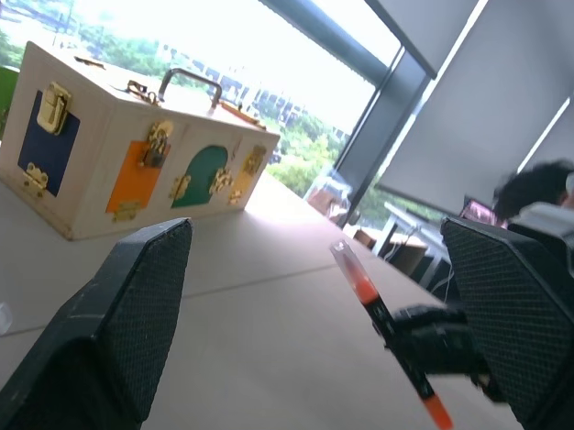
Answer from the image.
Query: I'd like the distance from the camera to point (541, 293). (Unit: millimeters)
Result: 64 millimeters
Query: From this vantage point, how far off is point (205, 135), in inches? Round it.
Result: 14 inches
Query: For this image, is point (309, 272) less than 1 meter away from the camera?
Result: yes
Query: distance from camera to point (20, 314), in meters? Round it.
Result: 0.22 meters
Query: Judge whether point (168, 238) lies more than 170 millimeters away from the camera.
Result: no
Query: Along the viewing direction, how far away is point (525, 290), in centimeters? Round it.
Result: 7 centimeters
